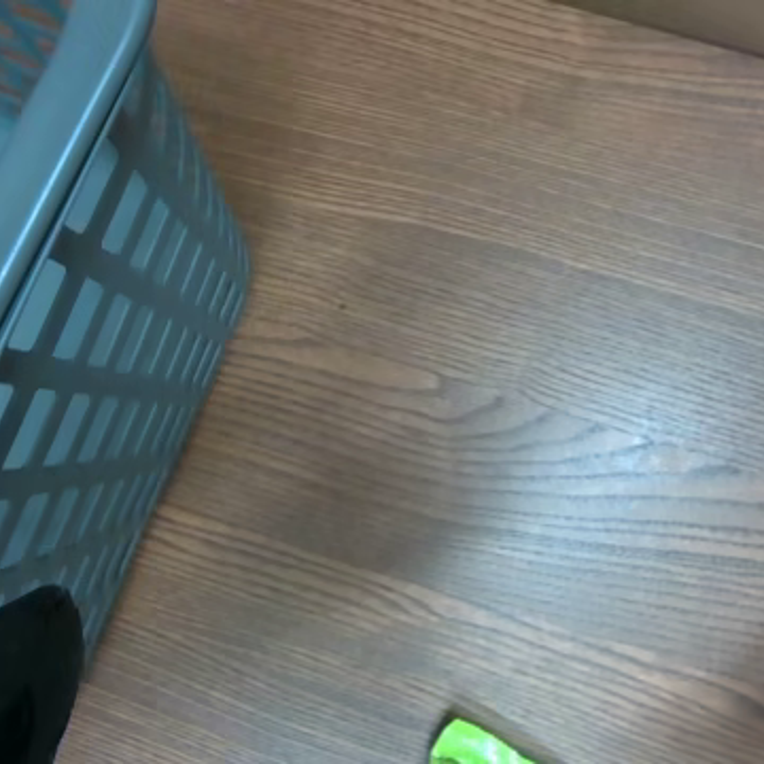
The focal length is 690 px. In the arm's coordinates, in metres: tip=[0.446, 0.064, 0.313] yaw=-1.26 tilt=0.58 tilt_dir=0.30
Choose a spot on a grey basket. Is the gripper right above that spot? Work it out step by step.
Grey basket: pixel (1, 264)
Spot straight below the gripper: (427, 504)
Offset right in the image ≈ -0.094 m
Offset up in the image ≈ 0.066 m
Image right, in the arm's axes = (cos(yaw), sin(yaw)) = (cos(-1.26), sin(-1.26)) = (0.306, -0.952)
Image up, in the arm's axes = (-sin(yaw), cos(yaw)) = (0.952, 0.306)
Move = offset right × image right + offset up × image up = -0.094 × (0.306, -0.952) + 0.066 × (0.952, 0.306) = (0.034, 0.110) m
Target = tip + move = (0.446, 0.064) + (0.034, 0.110) = (0.480, 0.174) m
Distance to move = √(0.034² + 0.110²) = 0.115 m
Lined up (within 0.02 m)? 0.115 ≥ 0.02, so no
